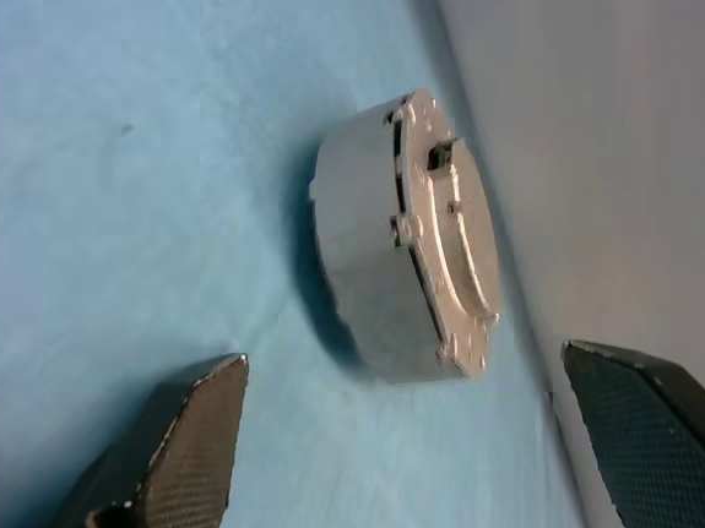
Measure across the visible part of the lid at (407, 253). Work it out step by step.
Real size ≈ 8.0 cm
Edges: (375, 105), (436, 380)
Size in the image = √((436 − 375)² + (380 − 105)²) = 282 px
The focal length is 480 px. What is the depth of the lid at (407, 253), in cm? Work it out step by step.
Distance from the camera = focal length × real size / size in the image = 480 × 8.0 / 282 = 13.6 cm
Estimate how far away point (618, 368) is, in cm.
8.1
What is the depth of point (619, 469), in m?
0.08
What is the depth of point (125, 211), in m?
0.09
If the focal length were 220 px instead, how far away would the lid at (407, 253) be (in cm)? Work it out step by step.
Distance from the camera = focal length × real size / size in the image = 220 × 8.0 / 282 = 6.2 cm
